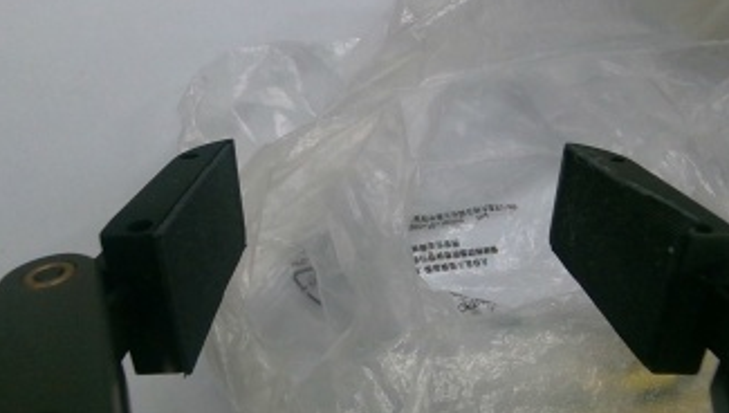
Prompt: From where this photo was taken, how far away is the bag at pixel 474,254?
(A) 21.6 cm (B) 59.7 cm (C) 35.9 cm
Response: (A) 21.6 cm

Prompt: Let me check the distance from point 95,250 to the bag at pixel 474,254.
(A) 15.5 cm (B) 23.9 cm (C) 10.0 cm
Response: (A) 15.5 cm

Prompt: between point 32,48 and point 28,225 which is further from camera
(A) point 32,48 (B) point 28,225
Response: (A) point 32,48

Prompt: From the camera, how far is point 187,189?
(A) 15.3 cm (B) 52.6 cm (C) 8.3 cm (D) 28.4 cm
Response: (C) 8.3 cm

